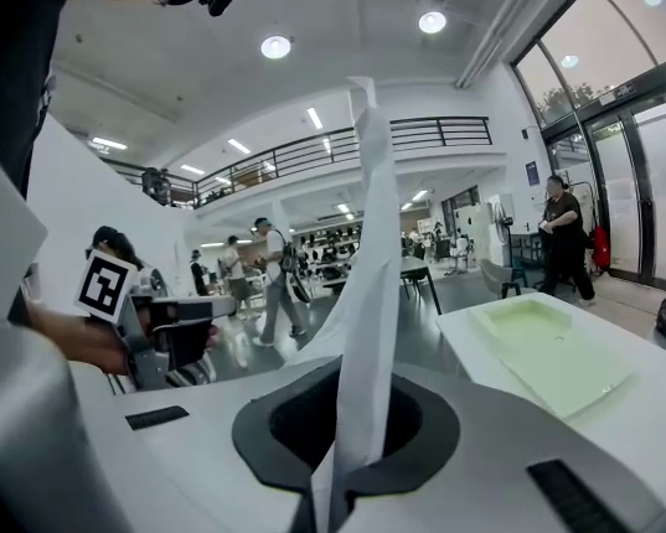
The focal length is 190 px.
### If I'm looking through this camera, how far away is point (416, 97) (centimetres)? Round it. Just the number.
321

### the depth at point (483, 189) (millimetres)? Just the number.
3866

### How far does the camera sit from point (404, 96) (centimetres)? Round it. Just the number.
326

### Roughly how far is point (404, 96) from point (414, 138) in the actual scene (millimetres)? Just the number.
1197

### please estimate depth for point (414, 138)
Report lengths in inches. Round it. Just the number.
134

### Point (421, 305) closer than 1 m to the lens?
No

